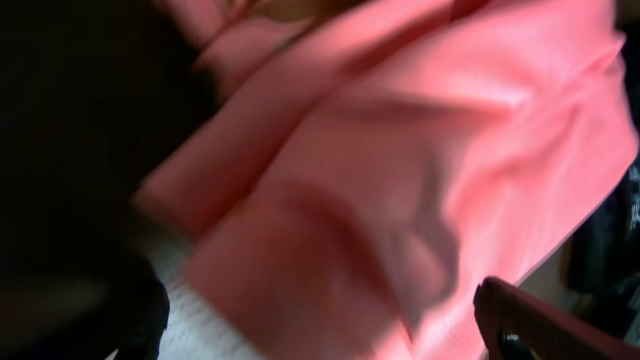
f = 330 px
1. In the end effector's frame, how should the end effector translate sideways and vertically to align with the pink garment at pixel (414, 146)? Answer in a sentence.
The sideways and vertical offset from the gripper's axis to the pink garment at pixel (414, 146) is 36 mm to the right and 29 mm up.
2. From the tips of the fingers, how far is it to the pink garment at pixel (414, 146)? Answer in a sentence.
Measured at the fingertips, my distance to the pink garment at pixel (414, 146) is 66 mm.
